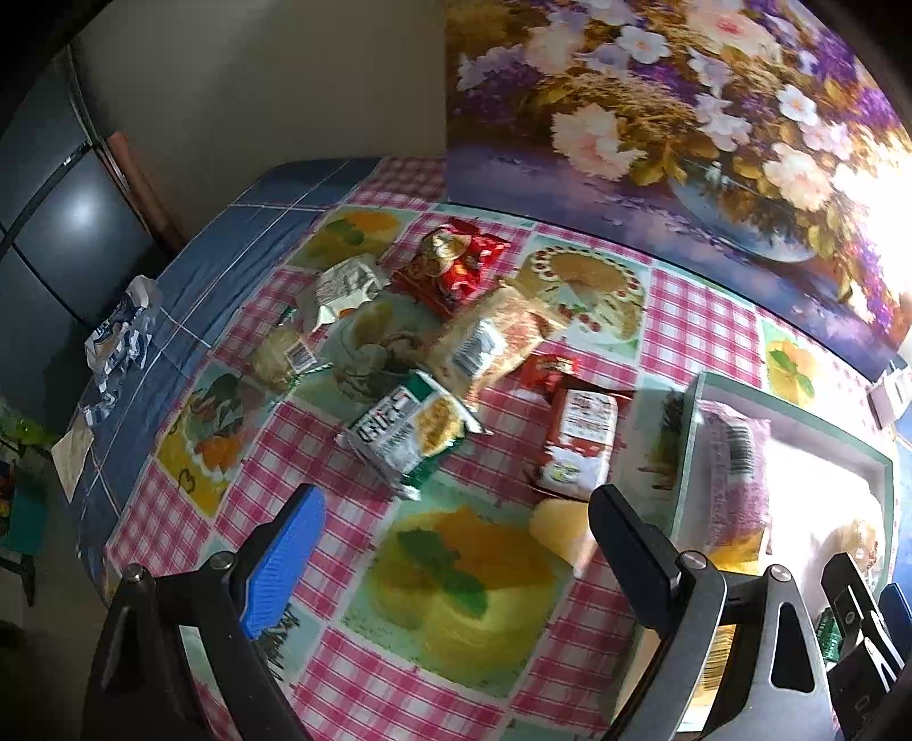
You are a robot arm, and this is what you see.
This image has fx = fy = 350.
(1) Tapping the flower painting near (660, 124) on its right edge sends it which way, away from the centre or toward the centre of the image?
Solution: Toward the centre
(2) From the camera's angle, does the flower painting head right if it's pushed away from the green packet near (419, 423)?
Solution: Yes
